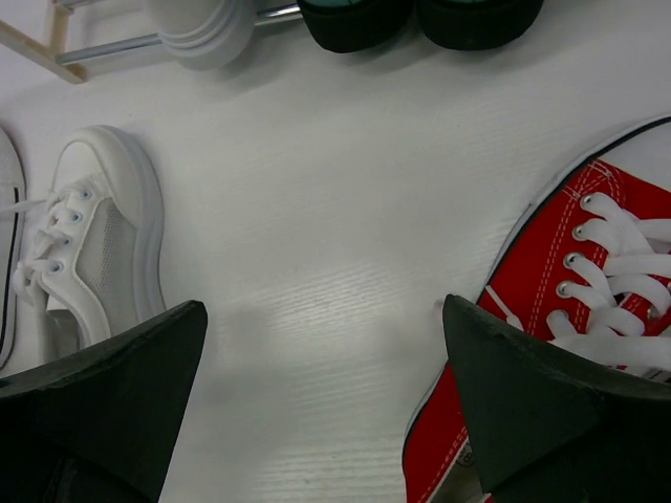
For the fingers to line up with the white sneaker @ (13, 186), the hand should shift thirty centimetres left.
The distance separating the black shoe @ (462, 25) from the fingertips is eighteen centimetres.
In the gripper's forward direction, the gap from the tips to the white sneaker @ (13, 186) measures twenty-two centimetres.
